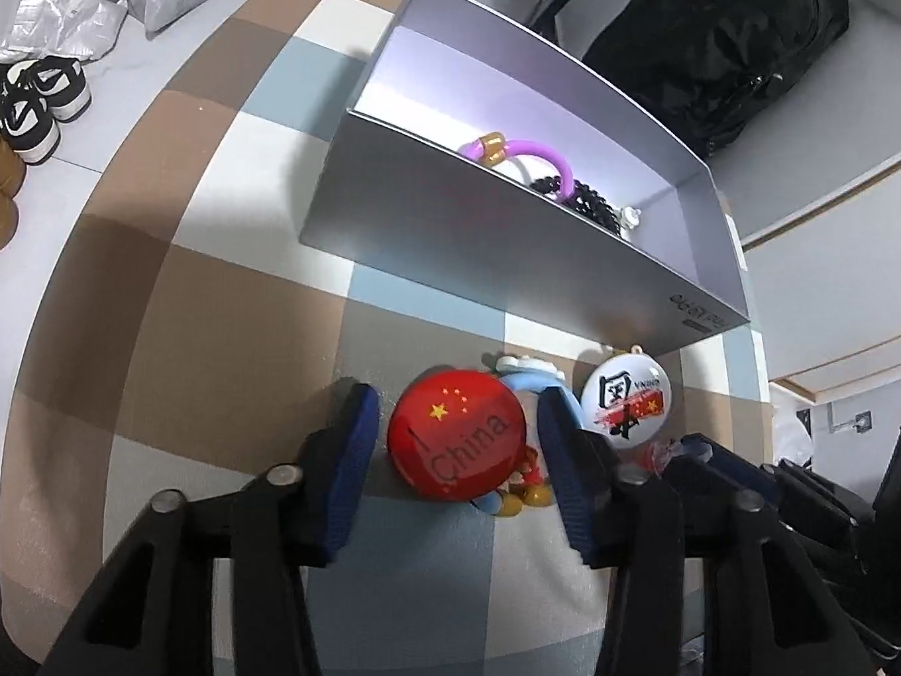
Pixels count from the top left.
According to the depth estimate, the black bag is 35 centimetres from the camera.
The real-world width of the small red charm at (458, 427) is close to 4 centimetres.
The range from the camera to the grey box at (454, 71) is 16 centimetres.
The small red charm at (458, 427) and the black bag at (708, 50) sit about 50 centimetres from each other.
